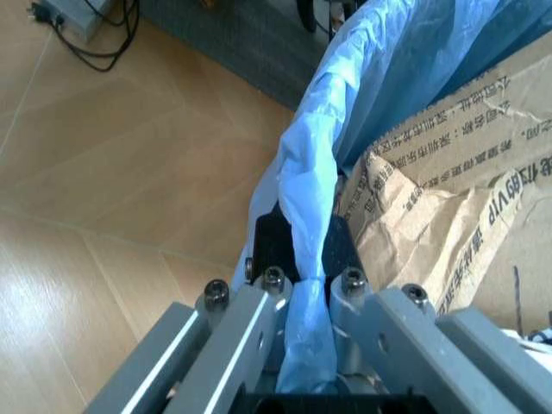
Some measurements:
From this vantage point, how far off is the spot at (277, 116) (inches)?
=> 45.5in
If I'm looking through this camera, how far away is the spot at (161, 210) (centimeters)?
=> 83.1cm
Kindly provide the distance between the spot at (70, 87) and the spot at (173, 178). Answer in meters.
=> 0.338m
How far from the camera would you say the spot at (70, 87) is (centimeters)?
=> 78.9cm
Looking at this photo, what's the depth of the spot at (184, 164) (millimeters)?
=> 902mm
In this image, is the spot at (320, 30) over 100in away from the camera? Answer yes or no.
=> no
